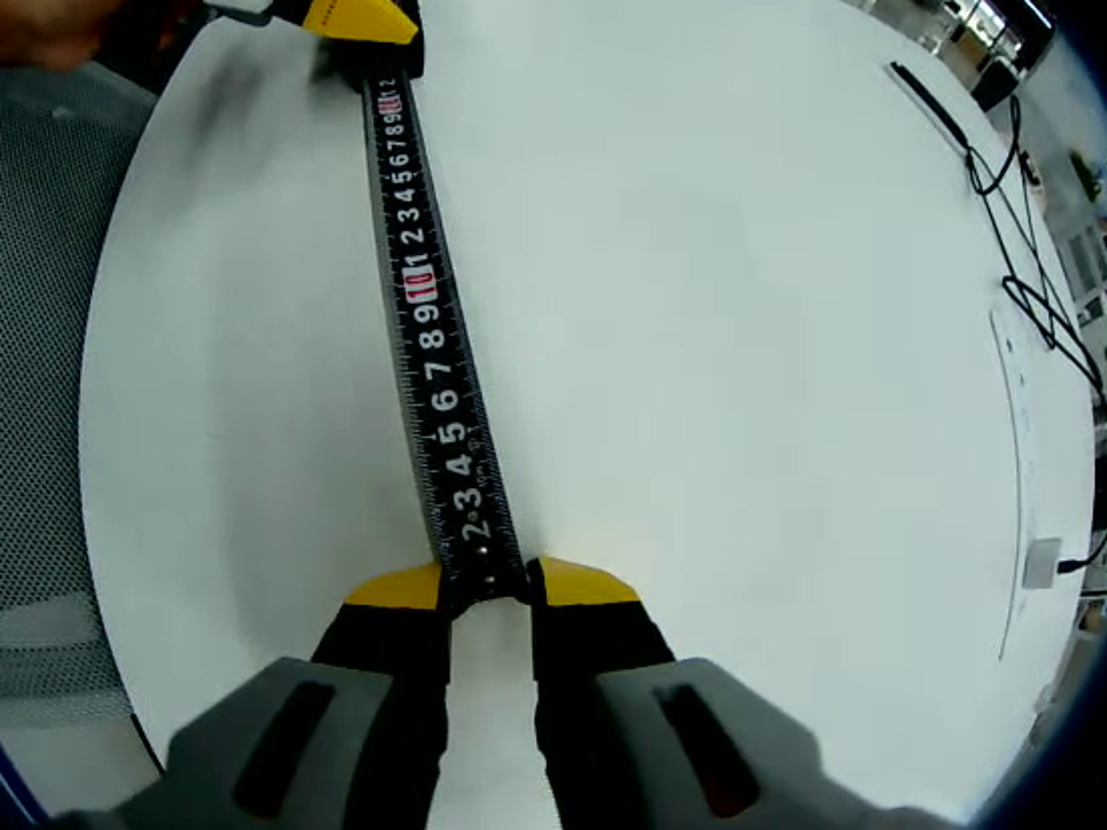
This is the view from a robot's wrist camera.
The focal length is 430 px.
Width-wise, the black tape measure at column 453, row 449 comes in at 2.1 cm.
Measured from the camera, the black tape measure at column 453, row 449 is 11.4 cm away.
